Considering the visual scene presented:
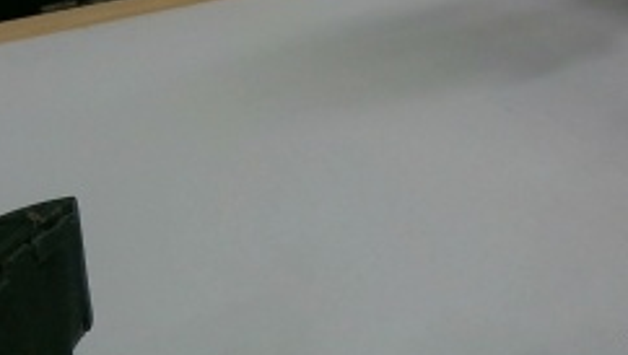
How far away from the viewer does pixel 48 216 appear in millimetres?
81

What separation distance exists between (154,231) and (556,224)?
168mm

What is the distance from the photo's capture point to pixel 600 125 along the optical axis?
0.294 meters

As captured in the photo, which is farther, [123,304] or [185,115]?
[185,115]

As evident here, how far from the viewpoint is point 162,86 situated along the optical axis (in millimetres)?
332

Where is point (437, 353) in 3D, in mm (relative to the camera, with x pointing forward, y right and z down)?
(185, 41, 59)

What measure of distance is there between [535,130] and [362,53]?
0.124 metres

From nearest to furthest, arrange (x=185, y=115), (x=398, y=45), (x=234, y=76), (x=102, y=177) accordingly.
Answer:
(x=102, y=177) → (x=185, y=115) → (x=234, y=76) → (x=398, y=45)

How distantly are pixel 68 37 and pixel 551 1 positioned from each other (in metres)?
0.350

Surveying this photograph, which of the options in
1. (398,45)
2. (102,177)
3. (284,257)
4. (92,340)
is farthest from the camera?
(398,45)

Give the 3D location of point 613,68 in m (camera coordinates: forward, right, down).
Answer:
(0.343, 0.181, -0.066)

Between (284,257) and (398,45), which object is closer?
(284,257)

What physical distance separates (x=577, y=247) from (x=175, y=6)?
1.258 ft

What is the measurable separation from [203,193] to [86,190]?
0.054 meters

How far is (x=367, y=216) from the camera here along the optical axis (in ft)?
0.786

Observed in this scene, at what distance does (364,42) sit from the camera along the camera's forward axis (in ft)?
1.231

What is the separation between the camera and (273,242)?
22.8 centimetres

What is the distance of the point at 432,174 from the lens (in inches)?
10.32

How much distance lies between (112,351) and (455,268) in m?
0.128

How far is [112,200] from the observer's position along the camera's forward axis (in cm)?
25.0

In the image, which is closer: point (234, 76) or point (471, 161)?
point (471, 161)

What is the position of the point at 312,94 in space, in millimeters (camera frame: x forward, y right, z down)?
(323, -1, -47)

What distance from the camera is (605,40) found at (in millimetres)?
376
